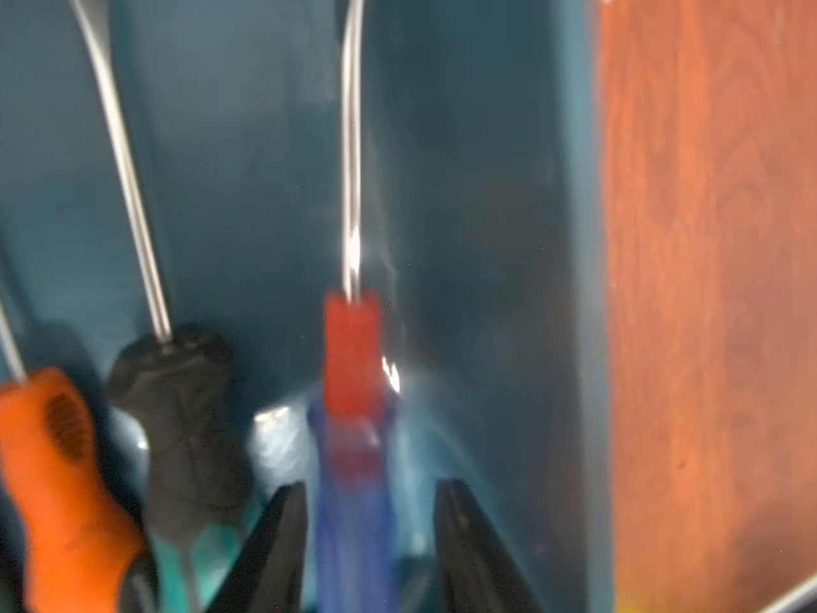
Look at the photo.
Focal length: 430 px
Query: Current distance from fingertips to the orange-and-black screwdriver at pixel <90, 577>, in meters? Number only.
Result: 0.067
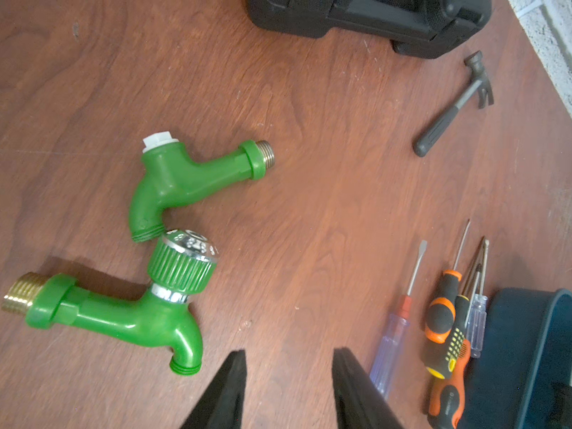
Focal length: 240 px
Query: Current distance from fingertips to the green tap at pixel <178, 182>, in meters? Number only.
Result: 0.118
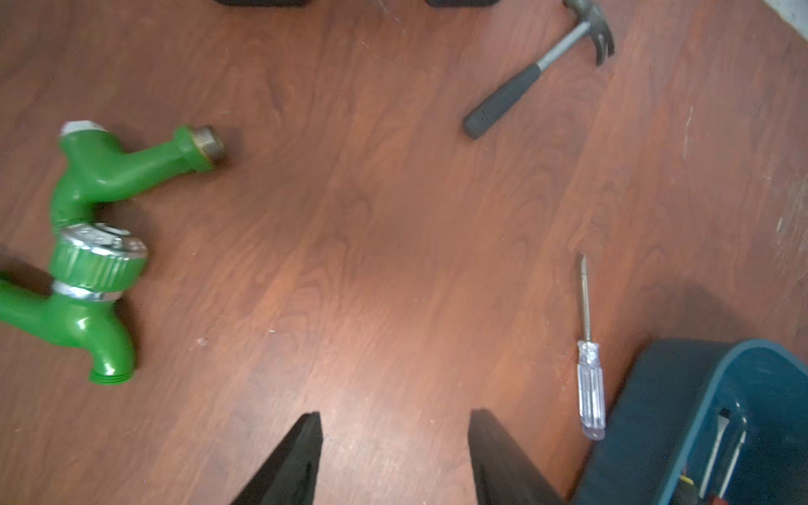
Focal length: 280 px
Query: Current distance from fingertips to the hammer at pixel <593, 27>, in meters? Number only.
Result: 0.347
